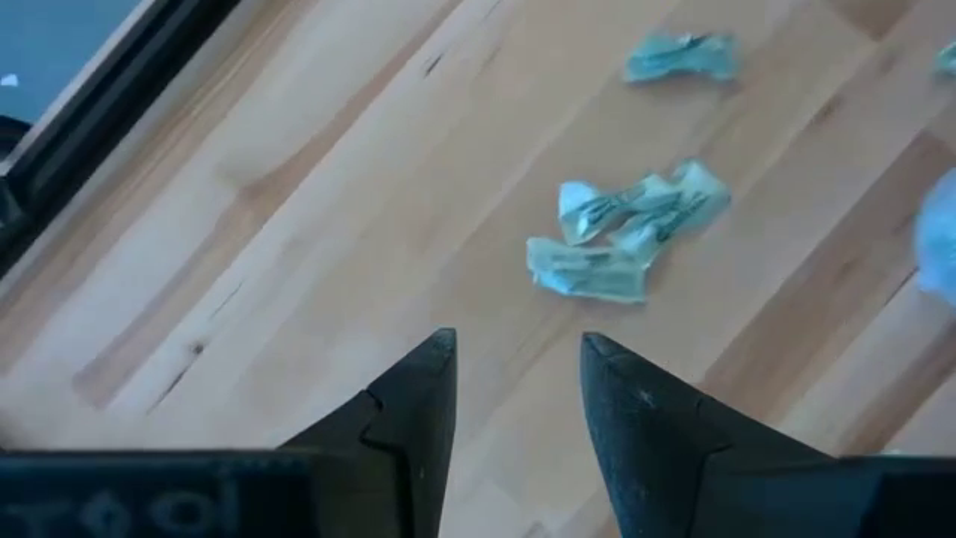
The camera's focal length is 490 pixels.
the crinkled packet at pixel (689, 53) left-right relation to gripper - Right
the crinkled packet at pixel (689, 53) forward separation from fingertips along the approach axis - 0.175 m
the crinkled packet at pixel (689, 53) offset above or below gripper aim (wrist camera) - 0.078 m up
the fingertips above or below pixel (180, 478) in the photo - Above
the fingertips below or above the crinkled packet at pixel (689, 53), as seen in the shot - Below
